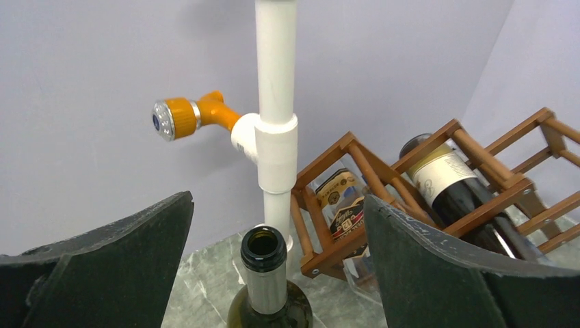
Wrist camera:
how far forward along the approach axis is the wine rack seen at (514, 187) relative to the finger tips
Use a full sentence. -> The remaining forward travel before the fingers are even with the wine rack seen at (514, 187) is 0.101 m.
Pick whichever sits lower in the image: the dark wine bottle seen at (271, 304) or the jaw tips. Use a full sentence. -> The dark wine bottle seen at (271, 304) is lower in the image.
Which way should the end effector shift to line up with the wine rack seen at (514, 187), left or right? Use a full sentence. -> The wine rack seen at (514, 187) is positioned to the gripper's right.
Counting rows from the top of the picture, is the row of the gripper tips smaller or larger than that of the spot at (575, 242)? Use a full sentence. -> The row number is smaller for the gripper tips.
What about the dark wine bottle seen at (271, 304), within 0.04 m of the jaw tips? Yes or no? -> no
